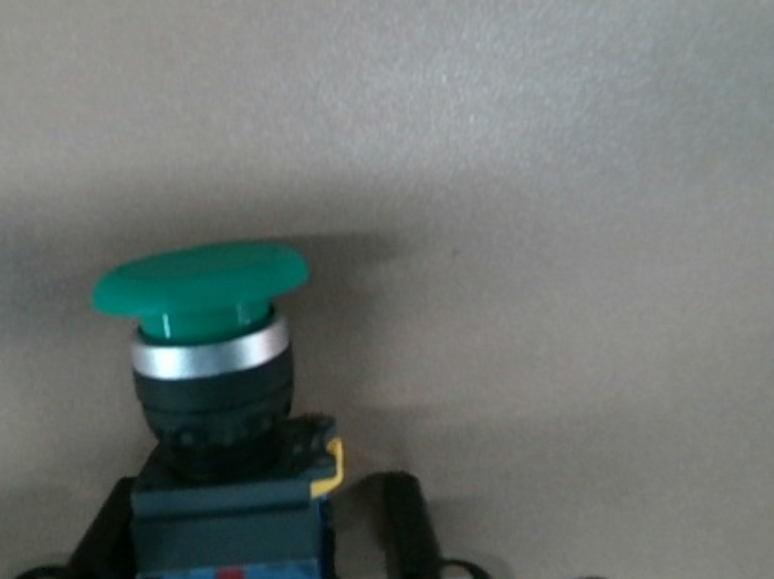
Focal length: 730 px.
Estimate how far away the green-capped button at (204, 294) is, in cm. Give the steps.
True size ≈ 3.6 cm
Endpoints: (102, 311), (307, 277)
Size in the image = √((307 − 102)² + (311 − 277)²) = 208 px
Distance from the camera = focal length × true size / size in the image = 730 × 3.6 / 208 = 12.6 cm
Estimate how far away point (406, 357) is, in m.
0.152
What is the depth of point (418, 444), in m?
0.154
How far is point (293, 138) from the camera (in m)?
0.148
